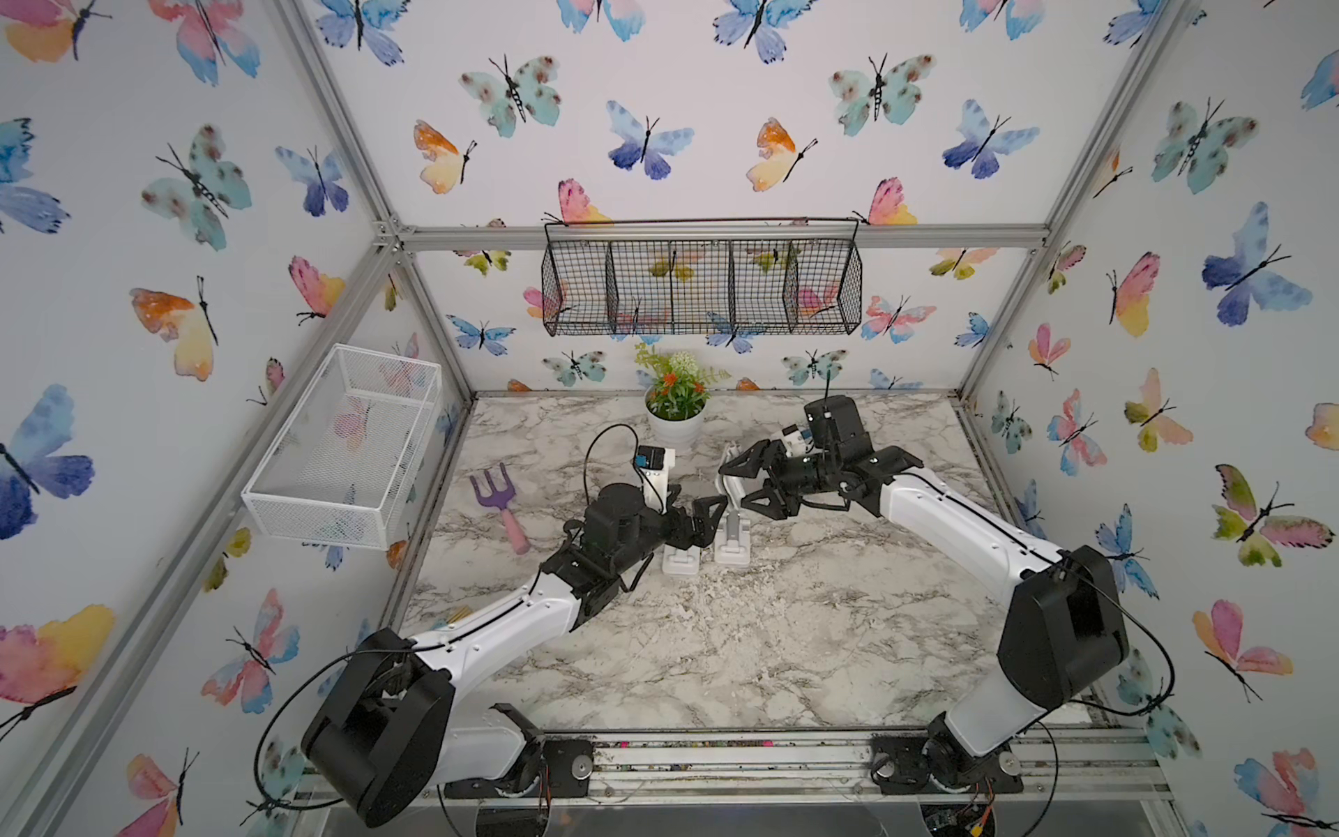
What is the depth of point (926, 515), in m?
0.56
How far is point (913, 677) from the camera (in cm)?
83.9
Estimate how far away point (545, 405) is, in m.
1.22
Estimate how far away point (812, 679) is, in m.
0.84
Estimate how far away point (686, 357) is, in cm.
105.7
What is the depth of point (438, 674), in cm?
43.5
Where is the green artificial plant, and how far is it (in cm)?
(681, 393), 98.3 cm
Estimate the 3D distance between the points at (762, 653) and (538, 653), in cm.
36.8
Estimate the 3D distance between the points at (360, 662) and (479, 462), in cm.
71.2
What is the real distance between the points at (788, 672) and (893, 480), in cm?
41.5
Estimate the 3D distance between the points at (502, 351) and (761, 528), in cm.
69.5
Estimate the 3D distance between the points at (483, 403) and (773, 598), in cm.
78.9
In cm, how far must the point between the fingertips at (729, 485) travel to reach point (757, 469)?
8.3
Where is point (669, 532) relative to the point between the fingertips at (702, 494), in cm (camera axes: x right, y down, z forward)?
-4.7, 4.5, -8.6
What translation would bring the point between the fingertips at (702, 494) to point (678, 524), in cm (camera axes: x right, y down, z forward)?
-3.5, 3.1, -9.8
